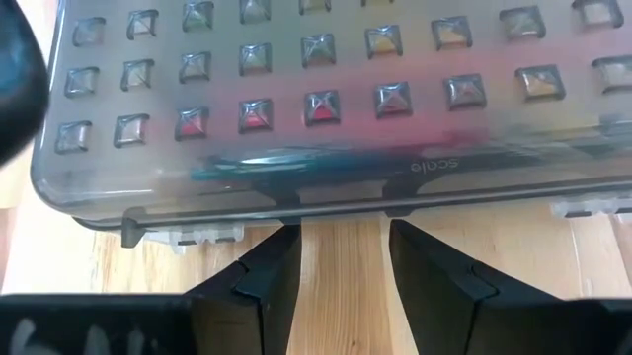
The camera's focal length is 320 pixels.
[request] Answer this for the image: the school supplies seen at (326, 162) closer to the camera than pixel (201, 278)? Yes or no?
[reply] Yes
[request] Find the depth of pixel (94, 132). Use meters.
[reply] 0.089m
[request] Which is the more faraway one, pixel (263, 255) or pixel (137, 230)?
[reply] Pixel (137, 230)
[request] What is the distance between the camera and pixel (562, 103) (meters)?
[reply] 0.074m
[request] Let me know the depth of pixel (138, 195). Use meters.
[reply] 0.084m
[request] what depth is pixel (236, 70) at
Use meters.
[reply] 0.087m
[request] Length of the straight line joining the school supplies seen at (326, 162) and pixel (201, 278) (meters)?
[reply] 0.092m
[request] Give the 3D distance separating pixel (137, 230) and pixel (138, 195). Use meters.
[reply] 0.020m
